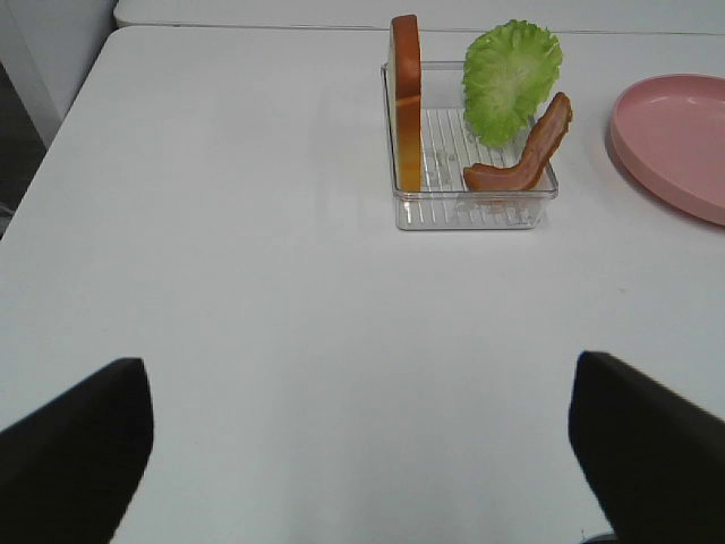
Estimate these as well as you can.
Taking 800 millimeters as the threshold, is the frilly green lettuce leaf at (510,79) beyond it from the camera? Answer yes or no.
No.
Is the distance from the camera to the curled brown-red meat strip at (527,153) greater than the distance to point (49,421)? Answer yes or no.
Yes.
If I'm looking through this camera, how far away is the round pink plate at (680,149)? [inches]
Somewhere near 21.7 inches.
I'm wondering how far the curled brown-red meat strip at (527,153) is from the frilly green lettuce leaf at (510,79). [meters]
~0.088 meters
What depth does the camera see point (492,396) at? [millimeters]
Point (492,396) sits about 385 millimeters away.
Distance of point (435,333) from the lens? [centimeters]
The depth is 41.6 centimeters.
